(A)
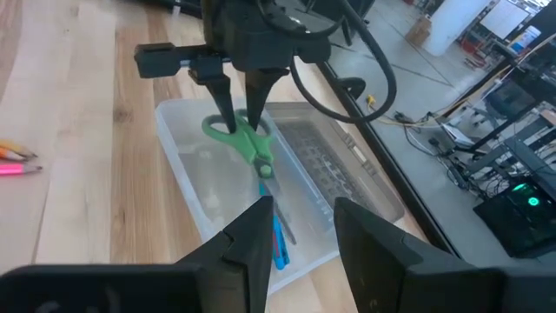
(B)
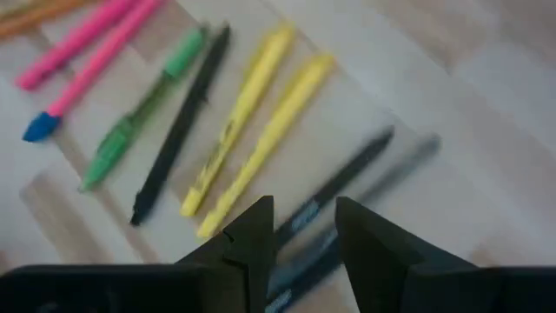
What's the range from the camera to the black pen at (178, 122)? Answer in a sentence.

The black pen at (178, 122) lies at roughly 18.1 cm from the camera.

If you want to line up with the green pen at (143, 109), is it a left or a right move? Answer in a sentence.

Measured against the claw, the green pen at (143, 109) lies left.

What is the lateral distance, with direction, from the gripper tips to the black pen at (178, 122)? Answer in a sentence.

Seen from the wrist camera, the black pen at (178, 122) is offset from the fingertips by 7.6 cm left.

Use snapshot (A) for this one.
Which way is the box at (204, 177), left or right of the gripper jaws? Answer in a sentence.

To reach the box at (204, 177), the hand has to go left.

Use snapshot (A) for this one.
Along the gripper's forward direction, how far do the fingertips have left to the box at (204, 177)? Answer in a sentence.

Projected onto the approach axis, the distance from the fingertips to the box at (204, 177) comes to 17.6 cm.

